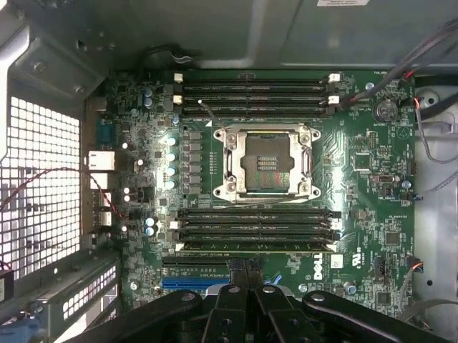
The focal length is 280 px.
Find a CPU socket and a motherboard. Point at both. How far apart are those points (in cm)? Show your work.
CPU socket: at (268, 156), depth ≈ 27.1 cm
Motherboard: at (222, 166), depth ≈ 27.4 cm
Difference across the image ≈ 4.5 cm
Depth difference = 27.4 - 27.1 = 0.3 cm
Straight-line distance = √(difference across the image² + depth difference²) = √(4.5² + 0.3²) = 4.5 cm
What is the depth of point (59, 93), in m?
0.199
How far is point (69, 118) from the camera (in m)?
0.226
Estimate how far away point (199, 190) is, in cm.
26.8
